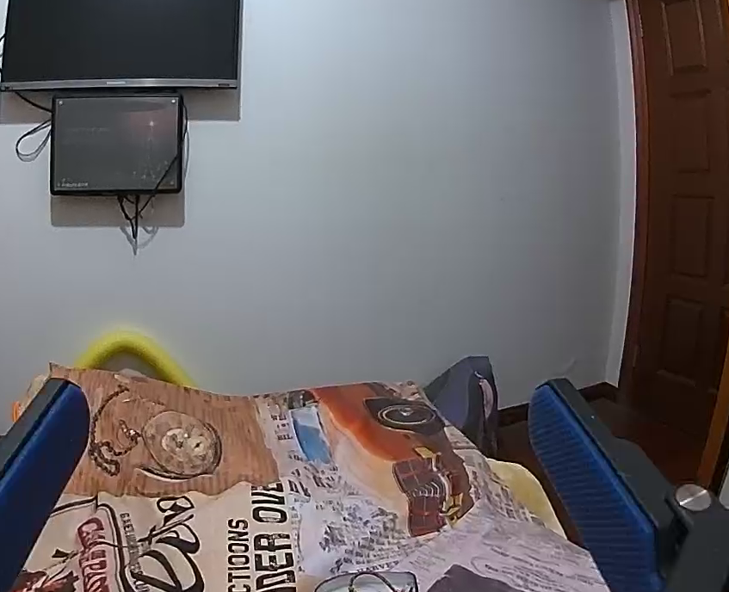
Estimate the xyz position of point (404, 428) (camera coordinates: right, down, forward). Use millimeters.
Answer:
(76, 242, 948)

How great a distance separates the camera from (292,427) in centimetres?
97.3

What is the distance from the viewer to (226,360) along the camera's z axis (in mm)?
1630

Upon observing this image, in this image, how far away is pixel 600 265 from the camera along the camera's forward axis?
2189 mm

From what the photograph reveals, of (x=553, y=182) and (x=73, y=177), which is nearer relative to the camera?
(x=73, y=177)

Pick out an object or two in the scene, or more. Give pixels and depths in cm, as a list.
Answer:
- newspaper-print blanket (223, 540): 53.0 cm
- TV (121, 22): 124.5 cm
- wooden door (692, 213): 180.5 cm

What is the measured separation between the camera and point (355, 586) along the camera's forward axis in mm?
468

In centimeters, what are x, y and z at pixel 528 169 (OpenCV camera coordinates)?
(64.0, -47.4, 193.9)

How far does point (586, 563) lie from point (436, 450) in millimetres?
409

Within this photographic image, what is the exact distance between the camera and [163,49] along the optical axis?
4.298 feet

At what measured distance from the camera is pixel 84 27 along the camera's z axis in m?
1.206

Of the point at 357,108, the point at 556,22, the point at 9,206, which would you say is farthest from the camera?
the point at 556,22

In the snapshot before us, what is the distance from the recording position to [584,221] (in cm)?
210.8

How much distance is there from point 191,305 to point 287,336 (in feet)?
1.063

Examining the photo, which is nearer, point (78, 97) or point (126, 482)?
point (126, 482)

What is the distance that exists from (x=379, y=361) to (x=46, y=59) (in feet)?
4.747

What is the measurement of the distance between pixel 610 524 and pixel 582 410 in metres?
0.029

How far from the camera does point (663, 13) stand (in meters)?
1.748
